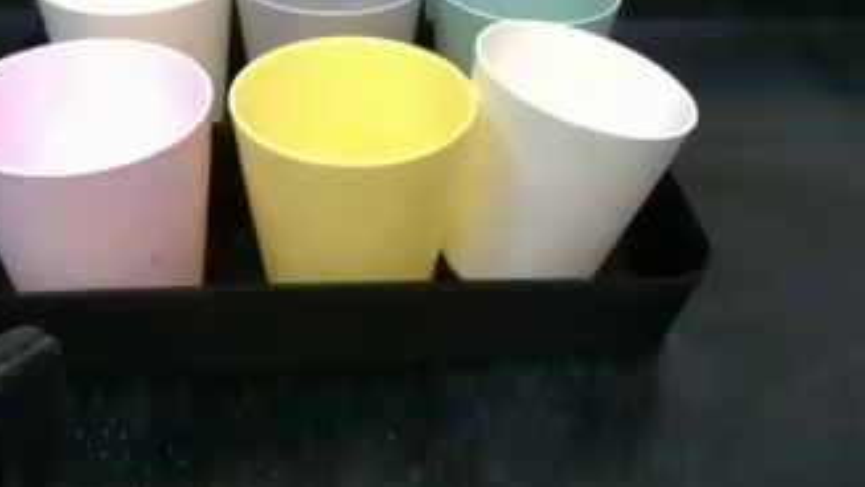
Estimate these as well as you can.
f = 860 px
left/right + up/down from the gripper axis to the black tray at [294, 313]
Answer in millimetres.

left by 50, down by 92

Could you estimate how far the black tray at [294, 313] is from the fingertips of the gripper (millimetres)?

172

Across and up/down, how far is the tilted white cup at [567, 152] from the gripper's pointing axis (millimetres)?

right by 31, down by 43

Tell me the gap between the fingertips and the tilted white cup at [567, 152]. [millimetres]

163

